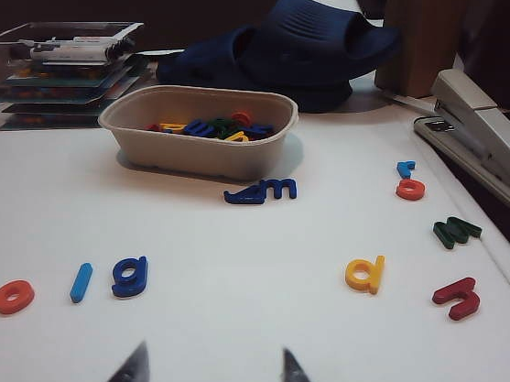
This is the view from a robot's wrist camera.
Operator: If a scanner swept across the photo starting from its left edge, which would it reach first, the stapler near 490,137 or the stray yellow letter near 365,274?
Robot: The stray yellow letter
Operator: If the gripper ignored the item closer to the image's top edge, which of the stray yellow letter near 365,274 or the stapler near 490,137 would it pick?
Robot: The stray yellow letter
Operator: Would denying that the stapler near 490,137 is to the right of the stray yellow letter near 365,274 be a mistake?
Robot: Yes
